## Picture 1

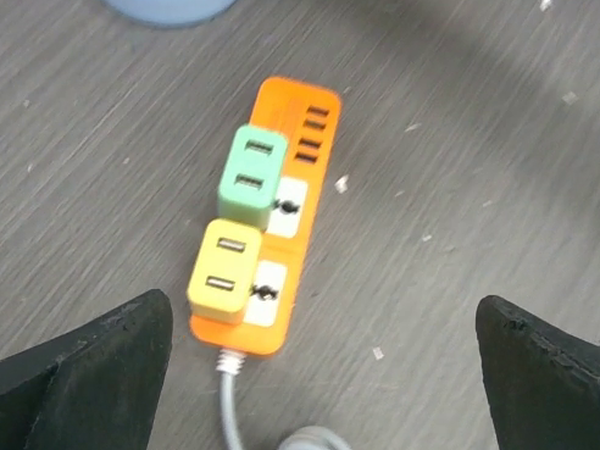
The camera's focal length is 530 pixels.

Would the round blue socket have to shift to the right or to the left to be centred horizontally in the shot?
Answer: Right
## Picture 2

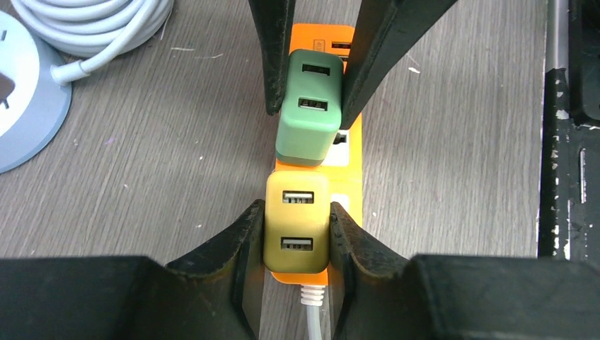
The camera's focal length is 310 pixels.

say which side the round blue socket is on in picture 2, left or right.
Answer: Left
